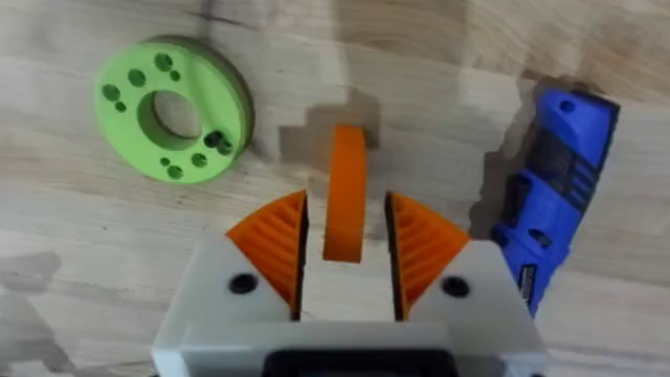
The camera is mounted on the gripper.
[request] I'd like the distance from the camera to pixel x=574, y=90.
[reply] 8.5 in
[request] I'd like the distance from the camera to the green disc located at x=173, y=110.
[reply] 9.6 in
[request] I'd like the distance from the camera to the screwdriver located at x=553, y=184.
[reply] 8.9 in
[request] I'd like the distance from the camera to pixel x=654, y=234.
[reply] 11.2 in
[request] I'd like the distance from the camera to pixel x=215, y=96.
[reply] 8.6 in
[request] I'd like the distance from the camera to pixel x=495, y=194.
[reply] 10.7 in
